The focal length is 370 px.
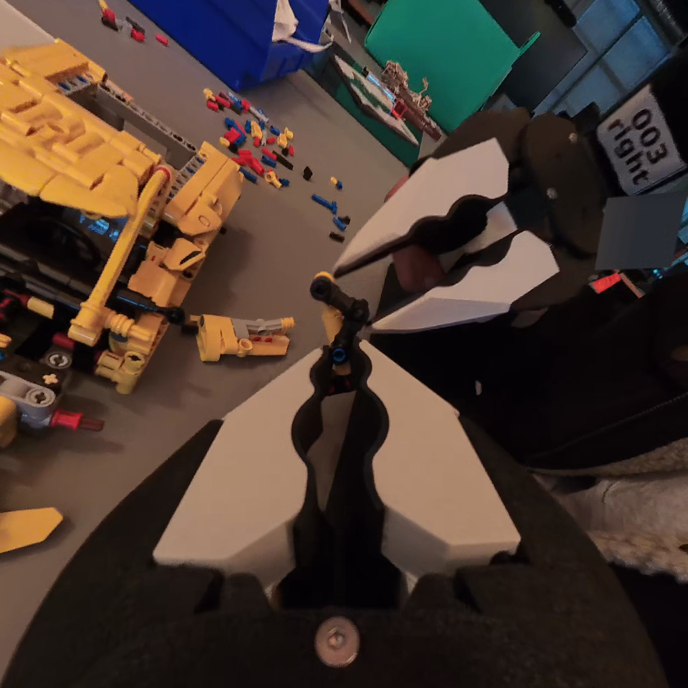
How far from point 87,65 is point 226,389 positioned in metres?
0.192

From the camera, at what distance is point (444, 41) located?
1.148 metres

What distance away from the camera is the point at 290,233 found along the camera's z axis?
33.7 cm

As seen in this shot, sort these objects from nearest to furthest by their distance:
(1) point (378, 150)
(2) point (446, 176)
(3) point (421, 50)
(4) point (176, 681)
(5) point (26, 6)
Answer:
(4) point (176, 681) < (2) point (446, 176) < (5) point (26, 6) < (1) point (378, 150) < (3) point (421, 50)

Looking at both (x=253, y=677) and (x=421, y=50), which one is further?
(x=421, y=50)

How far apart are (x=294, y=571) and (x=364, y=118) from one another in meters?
0.754

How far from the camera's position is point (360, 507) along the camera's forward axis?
0.181 meters

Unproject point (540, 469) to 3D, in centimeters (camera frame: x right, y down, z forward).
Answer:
(16.8, 11.0, 30.8)

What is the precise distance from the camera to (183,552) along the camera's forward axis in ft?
0.200

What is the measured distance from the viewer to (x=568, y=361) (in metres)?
0.318

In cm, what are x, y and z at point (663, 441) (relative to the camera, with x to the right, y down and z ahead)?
(21.1, 6.7, 24.0)

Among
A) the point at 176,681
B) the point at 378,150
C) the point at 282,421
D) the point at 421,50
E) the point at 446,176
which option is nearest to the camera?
the point at 176,681

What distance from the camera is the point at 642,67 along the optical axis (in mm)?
4985

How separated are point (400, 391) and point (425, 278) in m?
0.124

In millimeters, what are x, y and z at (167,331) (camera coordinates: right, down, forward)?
(-94, -4, 201)

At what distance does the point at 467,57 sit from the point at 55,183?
134.9 cm

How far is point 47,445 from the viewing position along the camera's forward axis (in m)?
0.139

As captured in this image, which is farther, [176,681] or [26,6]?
[26,6]

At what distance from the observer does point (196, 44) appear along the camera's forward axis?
0.423 m

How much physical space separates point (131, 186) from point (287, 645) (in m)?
0.162

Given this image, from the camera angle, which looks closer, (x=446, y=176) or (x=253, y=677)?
(x=253, y=677)

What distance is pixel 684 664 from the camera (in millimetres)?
155

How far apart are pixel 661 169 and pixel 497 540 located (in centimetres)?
19.8
